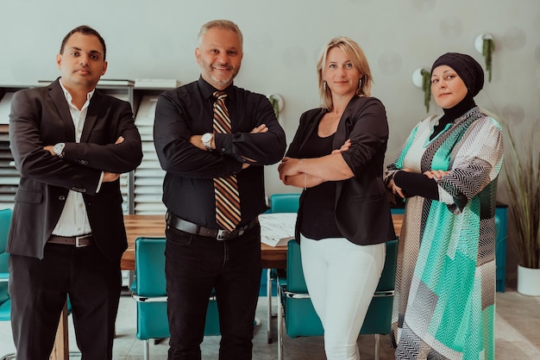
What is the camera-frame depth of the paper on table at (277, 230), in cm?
303.9
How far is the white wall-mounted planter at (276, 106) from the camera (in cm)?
460.9
